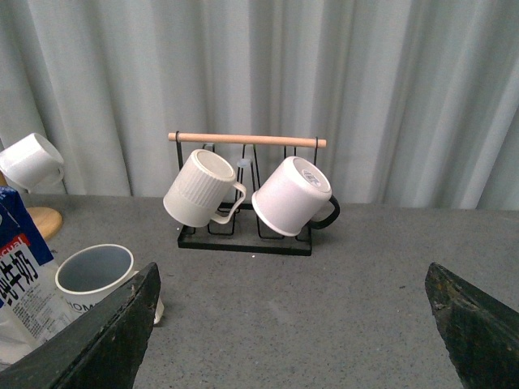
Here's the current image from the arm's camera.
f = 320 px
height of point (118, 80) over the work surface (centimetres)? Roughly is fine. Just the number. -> 24
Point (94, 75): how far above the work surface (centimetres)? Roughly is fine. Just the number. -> 25
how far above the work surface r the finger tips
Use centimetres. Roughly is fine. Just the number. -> 28
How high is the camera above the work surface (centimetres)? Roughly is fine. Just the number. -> 35
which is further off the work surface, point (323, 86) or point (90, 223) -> point (323, 86)
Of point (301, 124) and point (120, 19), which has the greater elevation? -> point (120, 19)
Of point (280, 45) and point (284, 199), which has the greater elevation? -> point (280, 45)
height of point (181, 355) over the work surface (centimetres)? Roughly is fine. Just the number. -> 0
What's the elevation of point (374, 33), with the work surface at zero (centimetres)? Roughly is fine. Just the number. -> 33
